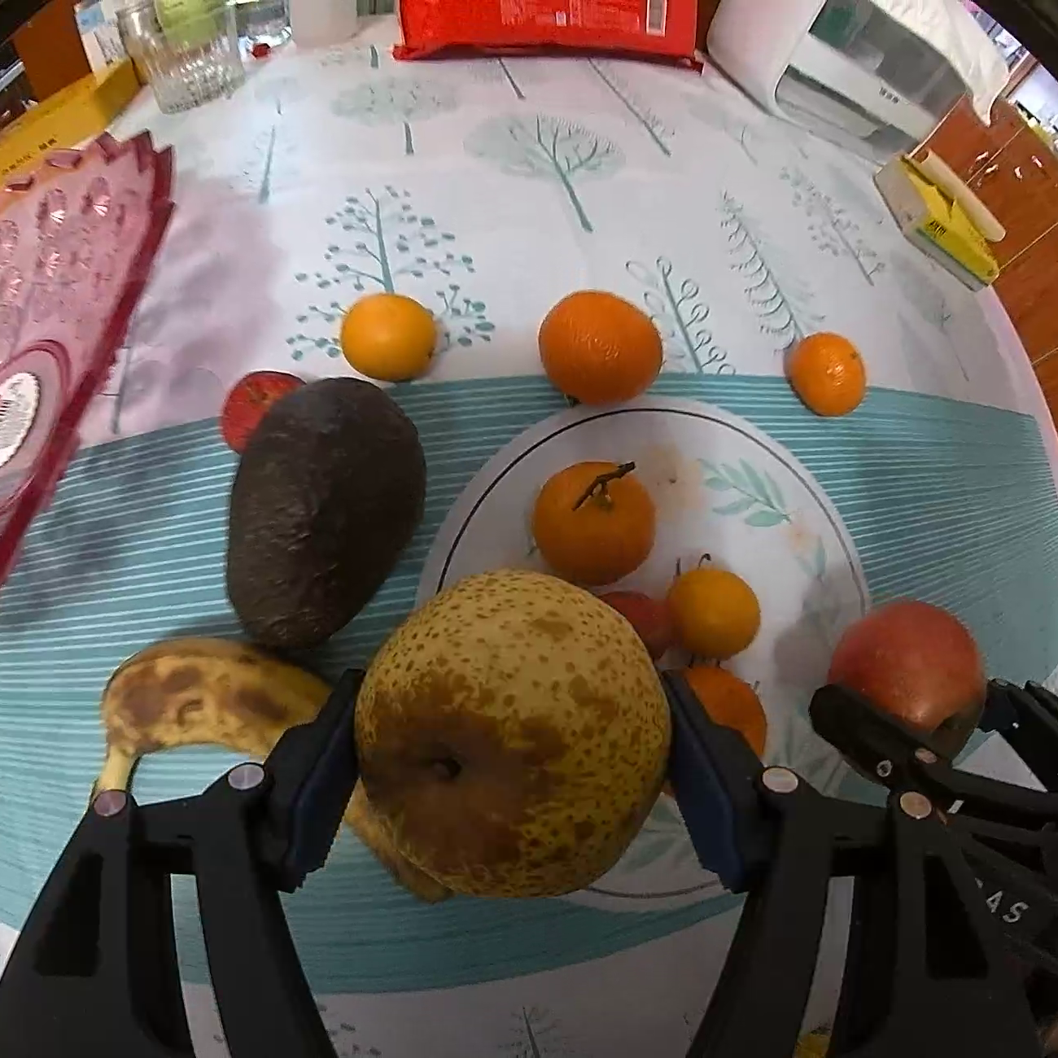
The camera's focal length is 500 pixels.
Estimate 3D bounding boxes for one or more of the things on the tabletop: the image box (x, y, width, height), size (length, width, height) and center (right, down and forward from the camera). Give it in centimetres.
1. dark avocado: [226, 378, 200, 273], [7.5, 4.8, 5.2], [-5.8, 0.0, 13.8] cm

